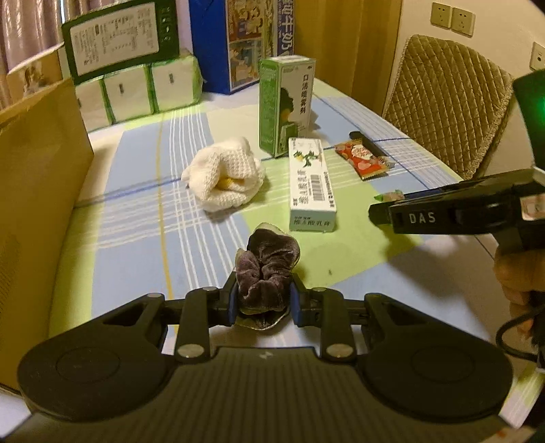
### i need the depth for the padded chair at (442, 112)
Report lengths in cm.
It's 60.5 centimetres away.

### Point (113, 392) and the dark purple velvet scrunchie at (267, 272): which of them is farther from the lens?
Probably the dark purple velvet scrunchie at (267, 272).

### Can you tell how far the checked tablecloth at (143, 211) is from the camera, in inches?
Maybe 9.3 inches.

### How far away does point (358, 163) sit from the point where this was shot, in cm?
About 28.4 centimetres from the camera.

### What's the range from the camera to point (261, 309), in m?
Somewhere near 0.132 metres.

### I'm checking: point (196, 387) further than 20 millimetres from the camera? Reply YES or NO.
YES

